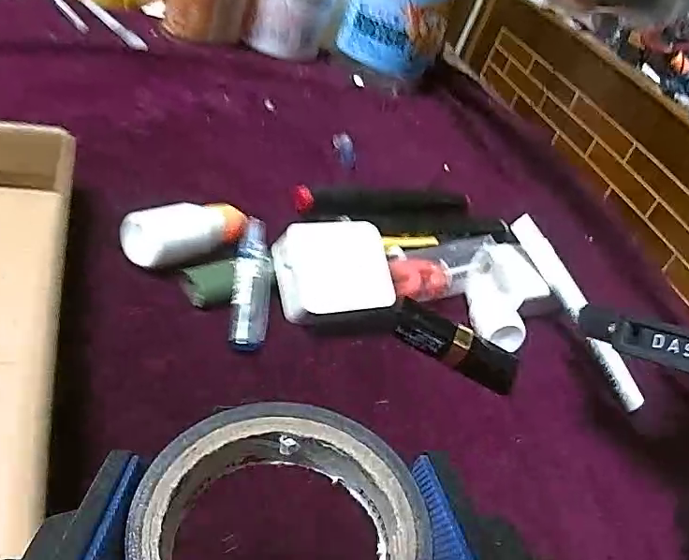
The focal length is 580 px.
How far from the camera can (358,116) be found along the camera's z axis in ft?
1.621

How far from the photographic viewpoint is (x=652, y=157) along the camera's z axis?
0.985 metres

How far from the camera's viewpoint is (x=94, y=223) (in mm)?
280

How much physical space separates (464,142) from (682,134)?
668 millimetres

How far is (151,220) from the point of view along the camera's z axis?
0.259 m

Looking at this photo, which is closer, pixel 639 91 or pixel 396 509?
pixel 396 509

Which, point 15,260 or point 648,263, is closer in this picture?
point 15,260

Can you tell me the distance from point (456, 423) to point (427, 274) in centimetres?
8.7

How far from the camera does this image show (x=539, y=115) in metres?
1.254

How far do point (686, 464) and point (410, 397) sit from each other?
21.2 centimetres

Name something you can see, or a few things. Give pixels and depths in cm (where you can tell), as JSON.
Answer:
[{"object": "white marker", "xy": [576, 309]}, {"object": "white bottle", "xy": [178, 236], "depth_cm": 26.5}, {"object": "small blue cap", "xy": [344, 147], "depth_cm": 42.7}, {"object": "white square case", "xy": [332, 273], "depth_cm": 27.3}, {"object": "black tube", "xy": [454, 342], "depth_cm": 28.8}]

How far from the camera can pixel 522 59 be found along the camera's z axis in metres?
1.312

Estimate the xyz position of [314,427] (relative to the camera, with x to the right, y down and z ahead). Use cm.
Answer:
(-0.6, 2.9, 11.0)

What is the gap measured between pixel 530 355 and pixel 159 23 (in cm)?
46.2

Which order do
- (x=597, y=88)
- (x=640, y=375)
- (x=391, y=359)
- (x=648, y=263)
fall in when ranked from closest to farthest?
(x=391, y=359), (x=640, y=375), (x=648, y=263), (x=597, y=88)

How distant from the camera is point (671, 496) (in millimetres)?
292

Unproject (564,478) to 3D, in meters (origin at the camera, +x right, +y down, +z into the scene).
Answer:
(0.117, 0.100, 0.272)

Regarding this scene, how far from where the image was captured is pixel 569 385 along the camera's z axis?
0.330 metres
